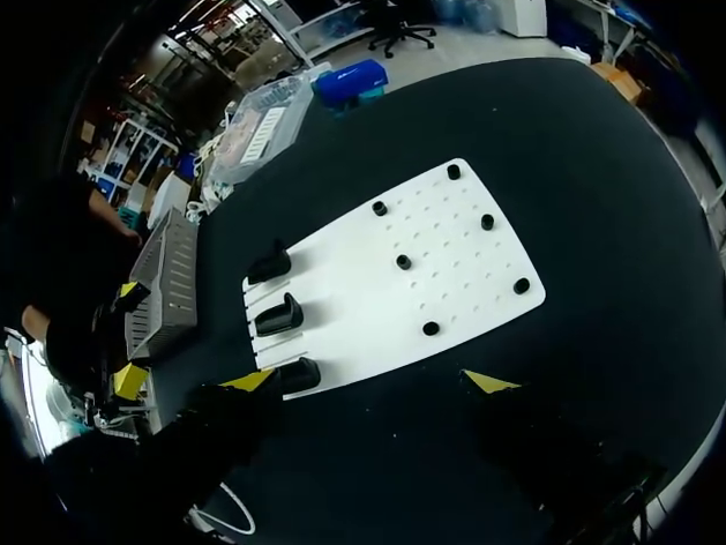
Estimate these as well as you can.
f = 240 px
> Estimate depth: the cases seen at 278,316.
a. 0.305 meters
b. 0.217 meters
b. 0.217 meters
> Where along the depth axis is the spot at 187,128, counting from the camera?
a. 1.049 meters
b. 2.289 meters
b. 2.289 meters
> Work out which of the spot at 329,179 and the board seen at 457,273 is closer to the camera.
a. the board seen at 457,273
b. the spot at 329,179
a. the board seen at 457,273
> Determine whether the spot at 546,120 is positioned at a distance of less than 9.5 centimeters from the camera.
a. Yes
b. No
b. No
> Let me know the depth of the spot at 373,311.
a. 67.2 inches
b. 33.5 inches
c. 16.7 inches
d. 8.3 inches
d. 8.3 inches
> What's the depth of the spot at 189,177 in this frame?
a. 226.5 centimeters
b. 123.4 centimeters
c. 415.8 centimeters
a. 226.5 centimeters
